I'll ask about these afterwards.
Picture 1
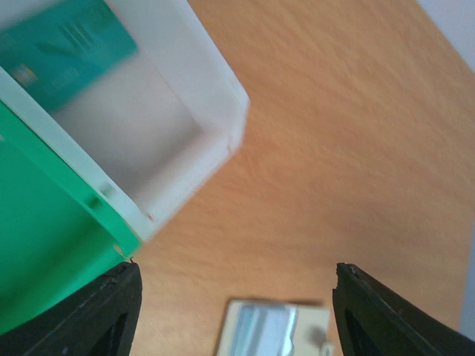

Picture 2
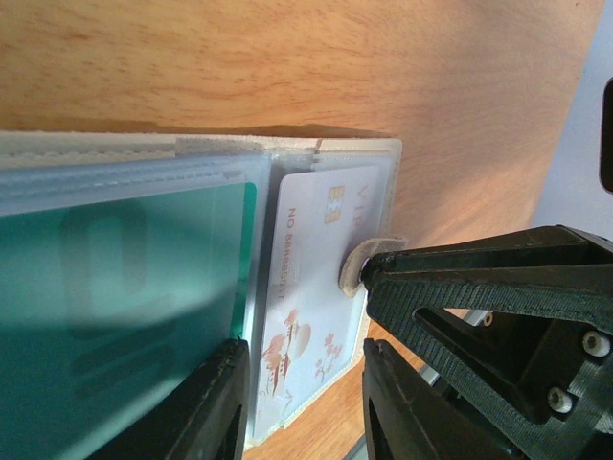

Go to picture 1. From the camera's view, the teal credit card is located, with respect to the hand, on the left.
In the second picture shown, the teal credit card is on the left.
